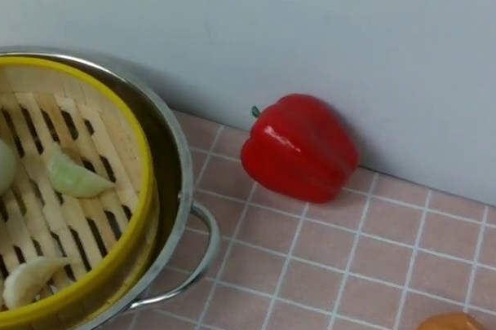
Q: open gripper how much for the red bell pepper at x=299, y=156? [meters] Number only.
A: 0.093
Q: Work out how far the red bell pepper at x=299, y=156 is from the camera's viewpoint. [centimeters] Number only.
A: 57.7
